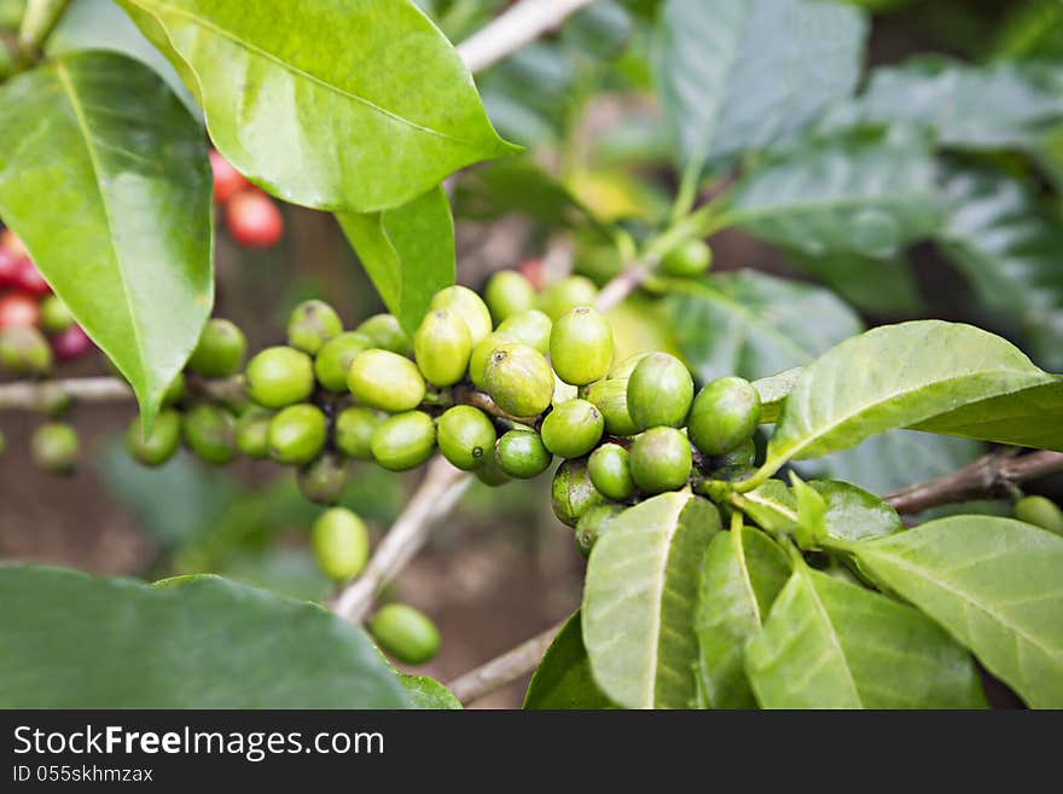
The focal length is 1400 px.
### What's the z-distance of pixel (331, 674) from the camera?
Roughly 21 centimeters

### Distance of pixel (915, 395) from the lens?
Roughly 24 centimeters

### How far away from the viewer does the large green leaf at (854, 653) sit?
Roughly 22 centimeters

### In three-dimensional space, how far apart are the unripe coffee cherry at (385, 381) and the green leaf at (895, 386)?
Roughly 10 centimeters

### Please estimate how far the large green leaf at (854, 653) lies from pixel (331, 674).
Roughly 8 centimeters

